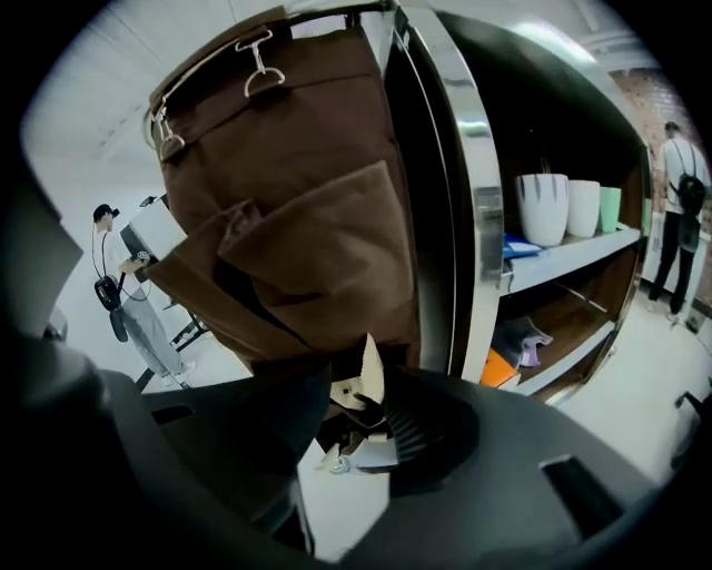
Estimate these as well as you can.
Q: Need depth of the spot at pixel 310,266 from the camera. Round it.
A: 8 cm
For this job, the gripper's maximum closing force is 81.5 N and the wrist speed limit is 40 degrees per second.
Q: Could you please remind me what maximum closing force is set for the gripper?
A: The gripper's maximum closing force is set to 81.5 N.
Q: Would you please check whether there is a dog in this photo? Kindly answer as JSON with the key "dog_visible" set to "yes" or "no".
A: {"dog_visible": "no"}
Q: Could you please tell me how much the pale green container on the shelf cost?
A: Can't tell from the photo.
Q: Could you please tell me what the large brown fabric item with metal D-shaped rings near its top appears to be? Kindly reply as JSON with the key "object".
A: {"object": "bag"}
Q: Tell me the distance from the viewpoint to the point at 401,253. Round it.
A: 9 cm
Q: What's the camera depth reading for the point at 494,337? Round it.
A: 34 cm
